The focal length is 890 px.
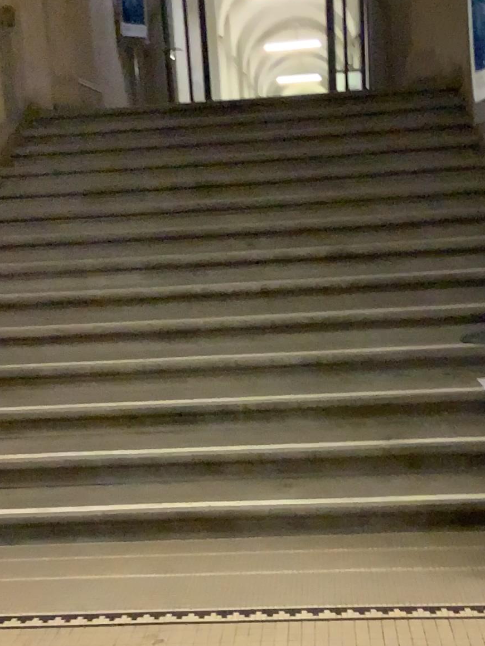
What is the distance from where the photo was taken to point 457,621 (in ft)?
9.49

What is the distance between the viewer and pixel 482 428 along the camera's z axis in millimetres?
4135

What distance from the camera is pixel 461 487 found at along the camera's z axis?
3.77 metres

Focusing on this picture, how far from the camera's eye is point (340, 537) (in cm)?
370

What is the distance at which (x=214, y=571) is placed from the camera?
11.3ft

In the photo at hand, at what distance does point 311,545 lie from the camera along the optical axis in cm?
363
